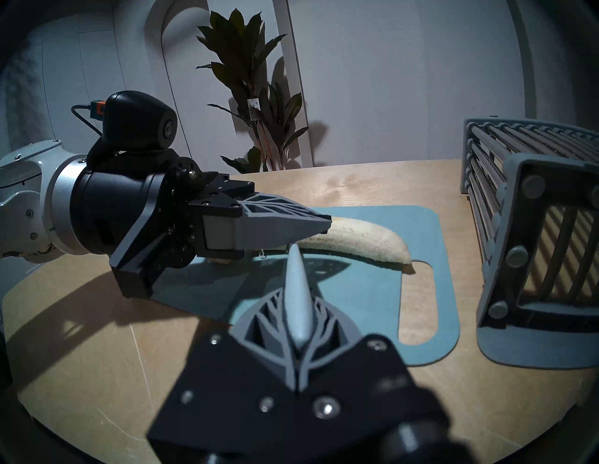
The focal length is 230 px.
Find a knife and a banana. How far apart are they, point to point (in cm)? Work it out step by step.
Knife: pixel (295, 275), depth ≈ 10.8 cm
Banana: pixel (367, 242), depth ≈ 16.5 cm
Gap in the image plane ≈ 5.4 cm
Depth gap = 16.5 − 10.8 = 5.7 cm
Distance = √(gap in the image plane² + depth gap²) = √(5.4² + 5.7²) = 7.9 cm
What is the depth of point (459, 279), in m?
0.142
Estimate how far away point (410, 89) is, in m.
1.216
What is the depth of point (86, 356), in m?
0.134
